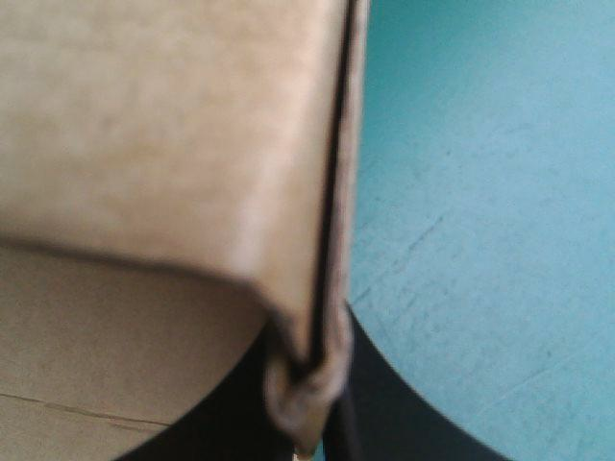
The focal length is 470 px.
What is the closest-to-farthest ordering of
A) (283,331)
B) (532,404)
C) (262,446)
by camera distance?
(262,446), (283,331), (532,404)

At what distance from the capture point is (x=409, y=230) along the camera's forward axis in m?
0.238

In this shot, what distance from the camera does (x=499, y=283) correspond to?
231 millimetres

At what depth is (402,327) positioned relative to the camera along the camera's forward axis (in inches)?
8.84

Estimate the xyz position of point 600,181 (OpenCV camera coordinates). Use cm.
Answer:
(15.1, -1.4, 24.7)

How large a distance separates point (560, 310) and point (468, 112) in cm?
11.0

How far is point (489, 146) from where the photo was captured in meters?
0.252

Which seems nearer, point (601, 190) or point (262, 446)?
point (262, 446)

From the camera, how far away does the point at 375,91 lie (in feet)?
0.853

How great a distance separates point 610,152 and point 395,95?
4.58 inches

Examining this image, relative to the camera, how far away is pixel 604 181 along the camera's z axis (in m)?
0.247

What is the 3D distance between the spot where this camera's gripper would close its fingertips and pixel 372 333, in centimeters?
10.8

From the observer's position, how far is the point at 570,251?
0.236 m

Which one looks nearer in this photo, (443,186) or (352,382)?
(352,382)

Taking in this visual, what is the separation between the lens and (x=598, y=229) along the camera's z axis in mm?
240

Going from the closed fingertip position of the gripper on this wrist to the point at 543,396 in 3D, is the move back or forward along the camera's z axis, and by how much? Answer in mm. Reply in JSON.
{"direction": "forward", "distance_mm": 94}

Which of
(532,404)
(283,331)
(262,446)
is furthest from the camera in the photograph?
(532,404)

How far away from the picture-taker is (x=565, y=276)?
0.762 feet

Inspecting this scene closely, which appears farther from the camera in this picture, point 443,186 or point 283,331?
point 443,186

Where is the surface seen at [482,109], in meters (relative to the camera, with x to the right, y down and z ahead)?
(0.096, -0.054, 0.259)

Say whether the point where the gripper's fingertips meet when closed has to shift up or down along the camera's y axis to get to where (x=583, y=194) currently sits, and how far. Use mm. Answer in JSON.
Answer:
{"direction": "up", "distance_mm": 39}

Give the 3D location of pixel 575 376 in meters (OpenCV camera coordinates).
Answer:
(0.122, 0.077, 0.218)

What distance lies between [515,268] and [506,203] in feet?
0.110

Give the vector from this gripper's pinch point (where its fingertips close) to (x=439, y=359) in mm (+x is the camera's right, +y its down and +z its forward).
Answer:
(60, 38, 98)

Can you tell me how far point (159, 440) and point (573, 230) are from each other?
23.4 cm

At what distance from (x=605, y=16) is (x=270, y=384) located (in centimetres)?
30.5

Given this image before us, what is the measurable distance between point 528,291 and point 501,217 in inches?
1.49
